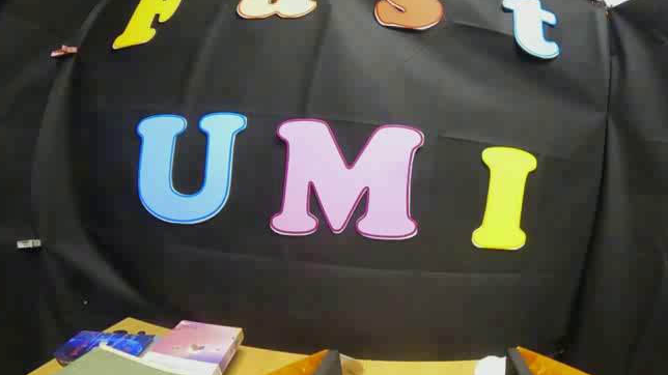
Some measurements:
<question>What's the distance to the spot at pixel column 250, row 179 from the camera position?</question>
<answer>That's 33.3in.</answer>
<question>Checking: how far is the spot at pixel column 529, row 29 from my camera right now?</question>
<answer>Depth: 33.8in.</answer>
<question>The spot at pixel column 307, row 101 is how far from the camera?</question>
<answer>Around 33.5in.</answer>
